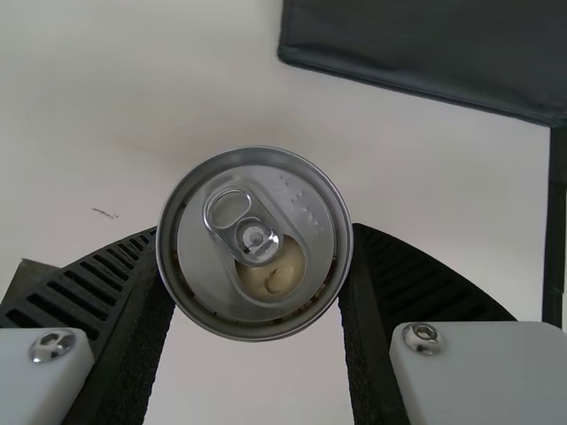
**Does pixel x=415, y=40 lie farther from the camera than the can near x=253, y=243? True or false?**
true

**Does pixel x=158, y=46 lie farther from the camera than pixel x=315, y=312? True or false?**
true

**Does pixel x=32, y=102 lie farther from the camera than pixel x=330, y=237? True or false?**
true

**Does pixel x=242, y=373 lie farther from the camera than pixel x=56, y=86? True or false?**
false

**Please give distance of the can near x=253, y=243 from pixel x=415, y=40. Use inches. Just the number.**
11.0

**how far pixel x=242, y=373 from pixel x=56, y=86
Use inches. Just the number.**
12.7

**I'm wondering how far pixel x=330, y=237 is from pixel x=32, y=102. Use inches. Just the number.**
14.4

